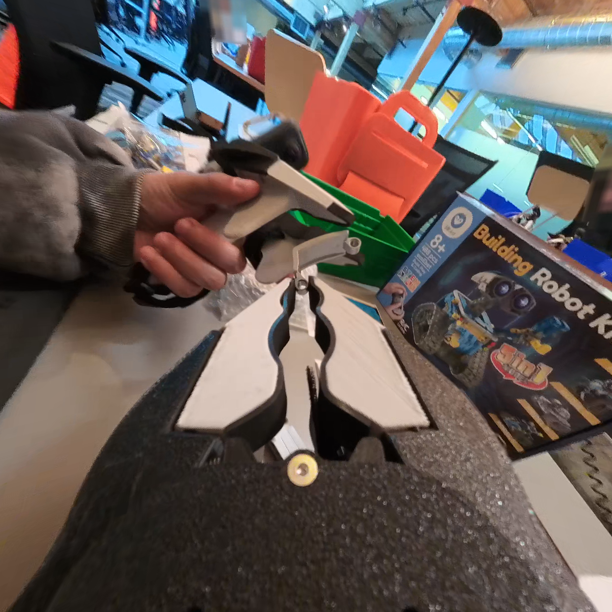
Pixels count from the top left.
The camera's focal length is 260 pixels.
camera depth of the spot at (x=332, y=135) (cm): 58.2
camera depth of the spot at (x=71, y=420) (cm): 16.6
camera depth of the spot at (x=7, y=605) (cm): 11.3
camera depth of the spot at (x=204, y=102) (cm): 102.0
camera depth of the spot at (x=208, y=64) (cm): 232.8
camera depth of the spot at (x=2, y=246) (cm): 16.2
